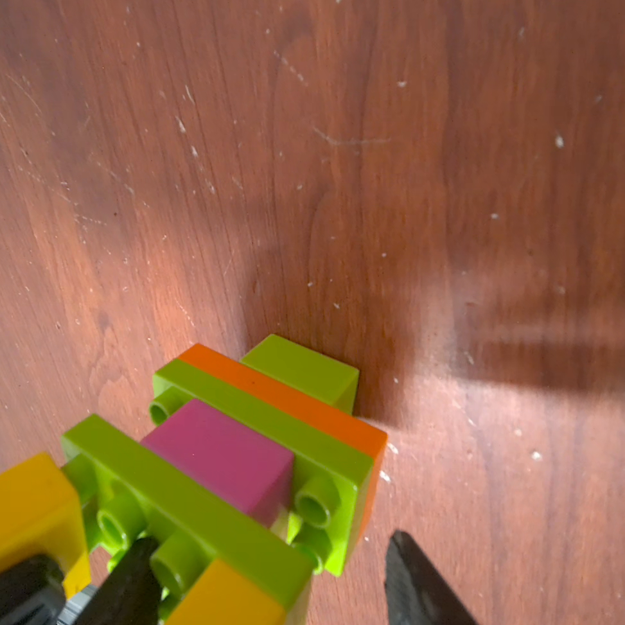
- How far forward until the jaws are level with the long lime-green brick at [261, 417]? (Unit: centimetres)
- Approx. 2cm
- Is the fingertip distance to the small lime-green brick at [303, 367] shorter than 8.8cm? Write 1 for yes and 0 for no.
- 1
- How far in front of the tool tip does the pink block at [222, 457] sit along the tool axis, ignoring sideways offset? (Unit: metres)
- Approx. 0.01m
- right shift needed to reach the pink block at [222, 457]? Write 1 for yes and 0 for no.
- 0
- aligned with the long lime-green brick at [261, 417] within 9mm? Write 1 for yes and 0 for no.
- 0
